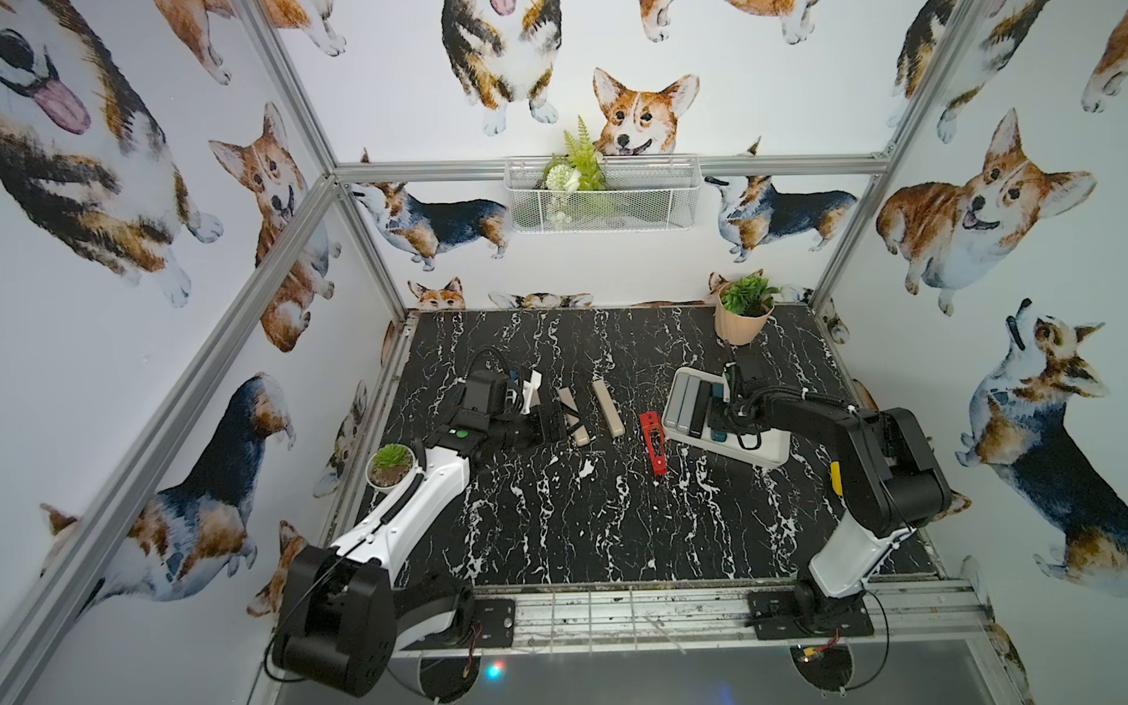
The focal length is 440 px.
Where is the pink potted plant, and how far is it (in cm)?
(745, 304), 106.8 cm
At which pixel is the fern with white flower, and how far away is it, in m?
(571, 171), 0.840 m
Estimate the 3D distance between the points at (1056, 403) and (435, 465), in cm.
88.7
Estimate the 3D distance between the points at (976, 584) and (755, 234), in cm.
82.8
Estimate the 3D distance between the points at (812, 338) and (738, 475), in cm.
47.8
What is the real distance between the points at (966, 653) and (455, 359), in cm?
115.9
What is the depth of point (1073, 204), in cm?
62.0
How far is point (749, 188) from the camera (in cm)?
101.6
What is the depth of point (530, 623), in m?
0.76
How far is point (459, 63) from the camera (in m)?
0.81
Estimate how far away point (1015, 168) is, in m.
0.70
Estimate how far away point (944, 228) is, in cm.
83.9
